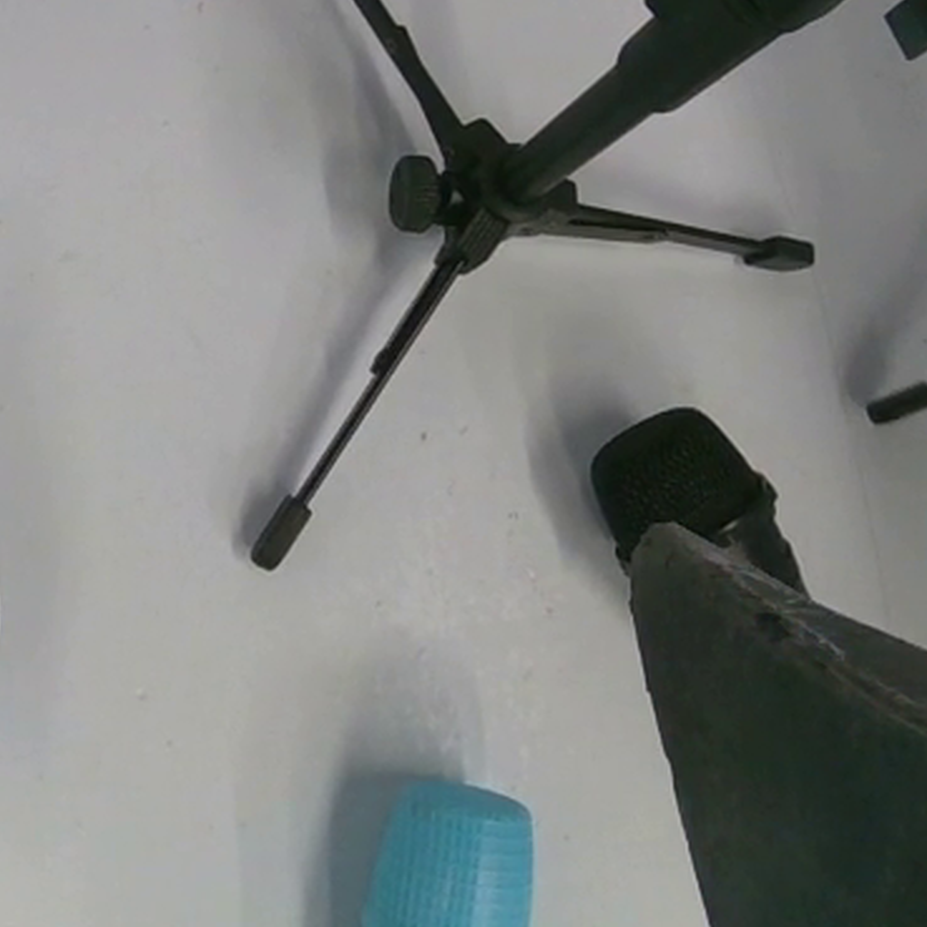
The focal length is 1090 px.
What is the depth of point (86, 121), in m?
0.318
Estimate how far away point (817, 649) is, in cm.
9.9
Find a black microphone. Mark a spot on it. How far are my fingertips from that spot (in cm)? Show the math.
Where the fingertips would meet: at (312, 560), depth ~ 14.9 cm
Black microphone: at (674, 476), depth ~ 30.9 cm
Ahead = object depth - fingertip depth = 30.9 - 14.9 = 16.0 cm
Right of the fingertips ~ 10.2 cm
Down from the fingertips ~ -0.3 cm
Distance = sqrt(ahead**2 + right**2 + down**2) = sqrt(16.0**2 + 10.2**2 + (-0.3)**2) = 19.0 cm
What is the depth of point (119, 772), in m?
0.298
